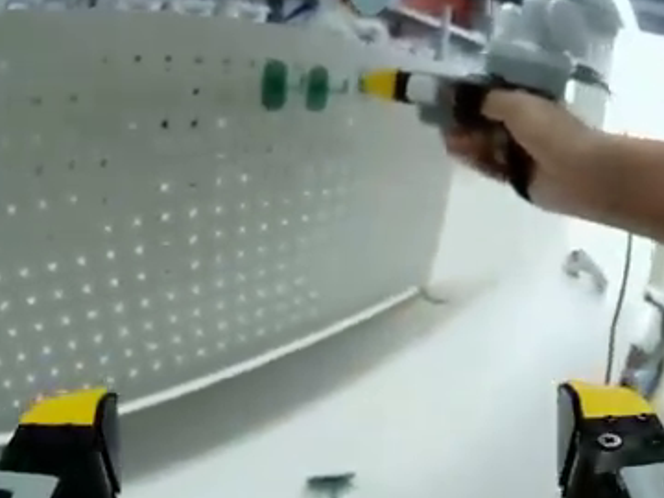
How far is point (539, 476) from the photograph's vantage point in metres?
0.311

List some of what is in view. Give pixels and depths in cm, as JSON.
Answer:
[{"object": "white table", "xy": [439, 386], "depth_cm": 44.6}]

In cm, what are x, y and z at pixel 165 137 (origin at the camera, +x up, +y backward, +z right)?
(8.6, -28.2, -13.3)

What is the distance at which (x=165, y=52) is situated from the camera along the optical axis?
25.2 cm

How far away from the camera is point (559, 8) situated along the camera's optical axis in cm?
19.5

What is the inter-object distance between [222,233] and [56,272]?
0.517 feet

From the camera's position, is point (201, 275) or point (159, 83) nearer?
point (159, 83)

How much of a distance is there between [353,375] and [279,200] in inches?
8.96

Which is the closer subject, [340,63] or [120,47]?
[120,47]

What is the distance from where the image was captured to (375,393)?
431mm

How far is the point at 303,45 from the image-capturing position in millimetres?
332

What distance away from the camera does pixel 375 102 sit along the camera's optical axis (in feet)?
1.393

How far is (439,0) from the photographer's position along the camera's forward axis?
354.3 centimetres

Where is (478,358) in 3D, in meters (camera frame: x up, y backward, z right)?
(-0.154, -0.500, 0.200)

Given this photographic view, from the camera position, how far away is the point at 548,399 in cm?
41.9

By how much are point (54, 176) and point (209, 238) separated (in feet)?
0.503

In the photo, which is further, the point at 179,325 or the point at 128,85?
the point at 179,325

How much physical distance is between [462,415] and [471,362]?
104 mm
